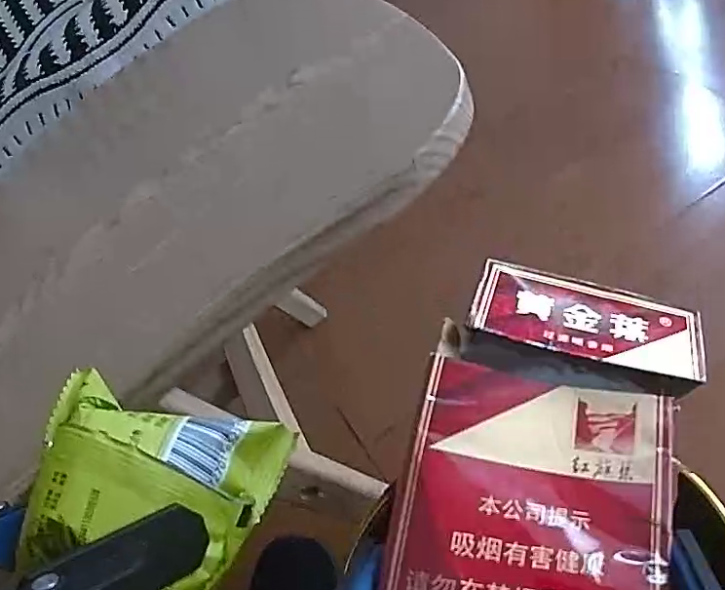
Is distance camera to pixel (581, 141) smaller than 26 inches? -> Nope.
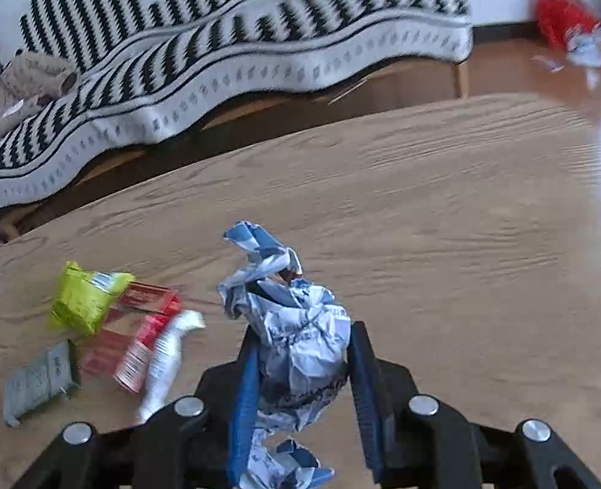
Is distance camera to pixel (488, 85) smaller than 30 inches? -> Nope.
